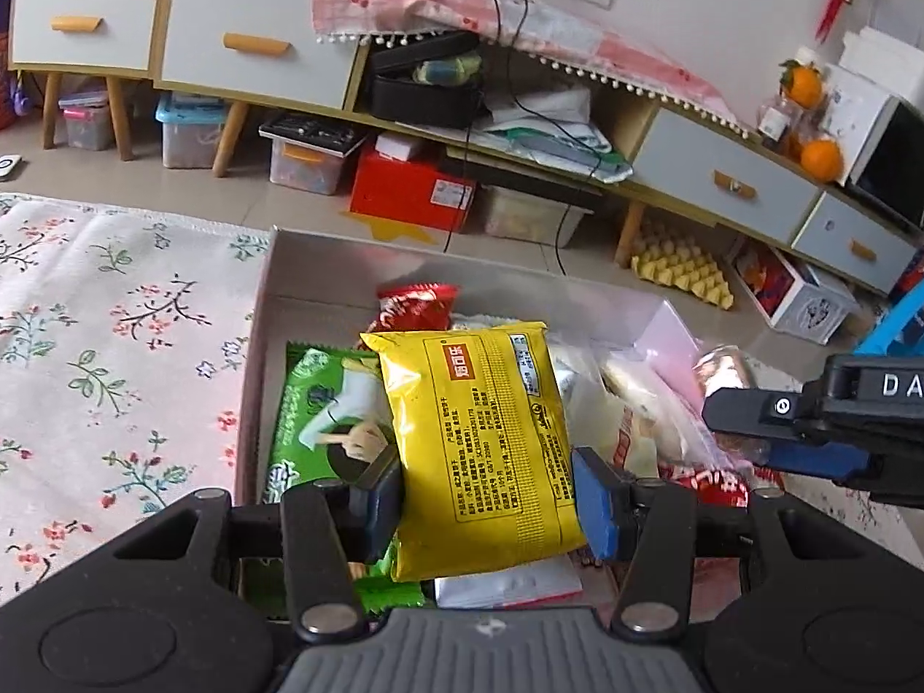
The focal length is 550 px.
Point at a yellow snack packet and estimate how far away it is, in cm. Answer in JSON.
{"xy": [478, 443], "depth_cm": 14.7}
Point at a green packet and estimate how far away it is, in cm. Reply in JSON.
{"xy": [318, 413], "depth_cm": 18.1}
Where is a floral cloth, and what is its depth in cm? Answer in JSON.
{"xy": [55, 362], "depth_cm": 19.4}
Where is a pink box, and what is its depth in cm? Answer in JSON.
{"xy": [259, 348], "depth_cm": 20.3}
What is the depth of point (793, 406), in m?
0.16
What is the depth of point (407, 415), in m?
0.15
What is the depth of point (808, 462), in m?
0.20
